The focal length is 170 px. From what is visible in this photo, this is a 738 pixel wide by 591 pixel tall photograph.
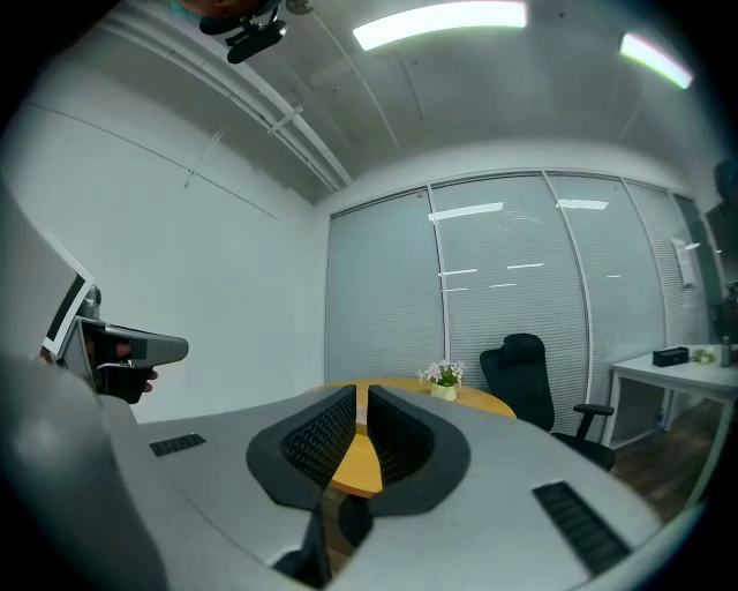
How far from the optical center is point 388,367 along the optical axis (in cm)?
128.3

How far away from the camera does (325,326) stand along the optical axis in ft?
5.228

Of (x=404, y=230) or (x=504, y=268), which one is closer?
(x=504, y=268)

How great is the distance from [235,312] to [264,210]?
0.920 m

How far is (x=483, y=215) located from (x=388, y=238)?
81.6cm

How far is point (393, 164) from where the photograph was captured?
1586 millimetres

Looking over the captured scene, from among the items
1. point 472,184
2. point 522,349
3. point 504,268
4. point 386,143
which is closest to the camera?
point 522,349

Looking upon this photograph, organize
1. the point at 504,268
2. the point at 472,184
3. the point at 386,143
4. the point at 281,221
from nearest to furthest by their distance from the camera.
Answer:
1. the point at 504,268
2. the point at 472,184
3. the point at 281,221
4. the point at 386,143

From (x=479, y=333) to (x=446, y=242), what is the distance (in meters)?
0.707

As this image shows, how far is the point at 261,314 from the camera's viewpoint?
1.235 meters

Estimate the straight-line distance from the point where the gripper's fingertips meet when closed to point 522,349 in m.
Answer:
1.110

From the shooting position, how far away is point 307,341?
1597 millimetres

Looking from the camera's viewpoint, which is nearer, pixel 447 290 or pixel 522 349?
pixel 522 349

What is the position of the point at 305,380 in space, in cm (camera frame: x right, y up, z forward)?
(-56.3, -76.9, 147.3)

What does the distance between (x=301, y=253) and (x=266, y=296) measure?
607 mm

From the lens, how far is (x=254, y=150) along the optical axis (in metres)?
1.211

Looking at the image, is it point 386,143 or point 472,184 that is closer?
point 472,184

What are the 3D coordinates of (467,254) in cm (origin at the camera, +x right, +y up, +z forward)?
(75.1, 31.4, 117.0)

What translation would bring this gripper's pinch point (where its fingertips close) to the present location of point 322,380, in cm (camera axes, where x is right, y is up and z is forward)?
(-39.6, -71.3, 138.4)

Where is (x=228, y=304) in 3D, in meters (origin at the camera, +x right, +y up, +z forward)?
(-0.939, -0.050, 1.015)

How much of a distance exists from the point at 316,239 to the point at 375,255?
0.752 metres

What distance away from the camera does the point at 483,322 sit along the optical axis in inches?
41.24

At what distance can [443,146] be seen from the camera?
137.3cm

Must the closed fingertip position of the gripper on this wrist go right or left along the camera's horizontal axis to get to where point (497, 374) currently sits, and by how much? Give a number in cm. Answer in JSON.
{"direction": "right", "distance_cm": 72.3}

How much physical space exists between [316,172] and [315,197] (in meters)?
0.459

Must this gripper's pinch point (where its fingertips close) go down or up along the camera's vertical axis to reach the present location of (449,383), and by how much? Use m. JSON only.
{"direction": "down", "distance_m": 0.348}

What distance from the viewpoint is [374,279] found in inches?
57.89
